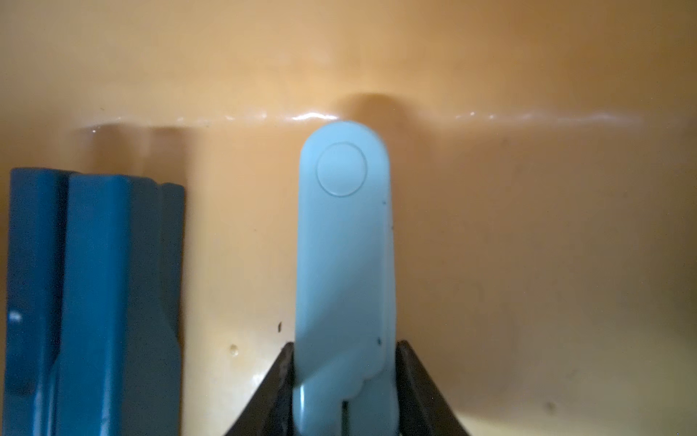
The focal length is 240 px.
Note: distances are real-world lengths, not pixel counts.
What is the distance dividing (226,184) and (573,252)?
0.467 feet

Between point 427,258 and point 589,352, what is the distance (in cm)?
6.4

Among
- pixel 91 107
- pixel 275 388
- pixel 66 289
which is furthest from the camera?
pixel 91 107

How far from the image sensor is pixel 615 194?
0.286ft

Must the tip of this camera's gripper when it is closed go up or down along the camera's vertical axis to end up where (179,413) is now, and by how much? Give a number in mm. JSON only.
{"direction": "down", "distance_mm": 35}

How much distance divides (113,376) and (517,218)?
15.8cm

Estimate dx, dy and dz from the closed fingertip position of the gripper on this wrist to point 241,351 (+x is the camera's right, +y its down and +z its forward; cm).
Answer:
(-4.8, 0.7, 1.6)

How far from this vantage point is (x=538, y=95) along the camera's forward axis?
8.6 centimetres

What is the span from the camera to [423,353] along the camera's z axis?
3.86 inches

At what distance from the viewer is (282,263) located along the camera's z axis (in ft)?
0.354

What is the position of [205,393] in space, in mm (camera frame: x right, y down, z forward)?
(-66, 78, 114)

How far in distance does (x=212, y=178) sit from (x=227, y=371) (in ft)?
0.273

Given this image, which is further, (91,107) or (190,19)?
(91,107)

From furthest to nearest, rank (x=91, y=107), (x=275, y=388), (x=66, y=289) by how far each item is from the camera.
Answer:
(x=91, y=107)
(x=66, y=289)
(x=275, y=388)

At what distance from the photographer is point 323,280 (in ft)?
0.249

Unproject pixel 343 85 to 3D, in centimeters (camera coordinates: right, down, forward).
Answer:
(-0.1, -4.6, 9.2)

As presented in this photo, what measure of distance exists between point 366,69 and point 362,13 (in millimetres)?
18

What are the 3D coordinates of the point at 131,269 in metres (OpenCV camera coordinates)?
(-0.080, 0.019, 0.091)

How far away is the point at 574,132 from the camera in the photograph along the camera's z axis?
8.9 centimetres

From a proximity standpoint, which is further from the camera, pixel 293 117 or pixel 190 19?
pixel 293 117

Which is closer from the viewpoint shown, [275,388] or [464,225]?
[275,388]

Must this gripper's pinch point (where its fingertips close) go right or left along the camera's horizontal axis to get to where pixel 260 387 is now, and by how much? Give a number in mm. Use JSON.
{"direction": "left", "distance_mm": 26}

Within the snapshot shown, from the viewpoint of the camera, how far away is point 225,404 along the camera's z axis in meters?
0.112

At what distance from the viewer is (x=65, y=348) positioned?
0.090 m

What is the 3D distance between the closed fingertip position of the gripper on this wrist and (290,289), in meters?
0.034

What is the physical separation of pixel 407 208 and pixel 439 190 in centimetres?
1.4

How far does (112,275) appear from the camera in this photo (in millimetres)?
88
